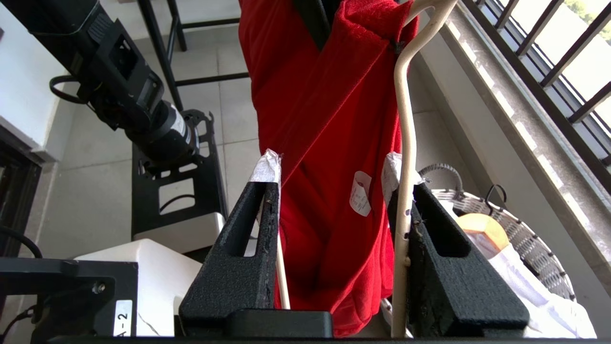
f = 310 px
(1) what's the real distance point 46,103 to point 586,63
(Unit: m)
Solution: 1.715
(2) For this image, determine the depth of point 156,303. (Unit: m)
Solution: 0.237
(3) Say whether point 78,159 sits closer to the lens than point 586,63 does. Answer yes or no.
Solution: no
